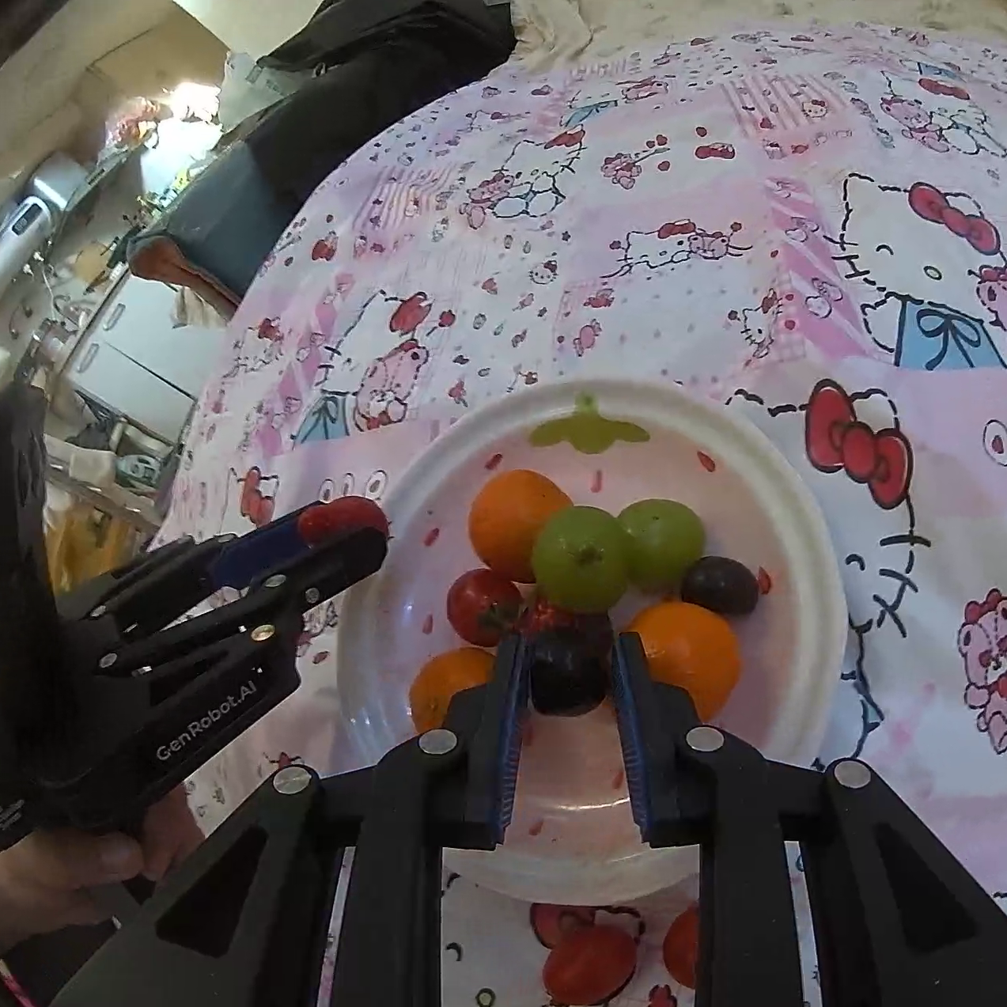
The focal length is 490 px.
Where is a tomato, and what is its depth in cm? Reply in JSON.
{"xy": [482, 604], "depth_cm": 17.2}
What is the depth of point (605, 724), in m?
0.17
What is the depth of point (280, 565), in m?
0.14
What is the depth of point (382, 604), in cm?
20.9
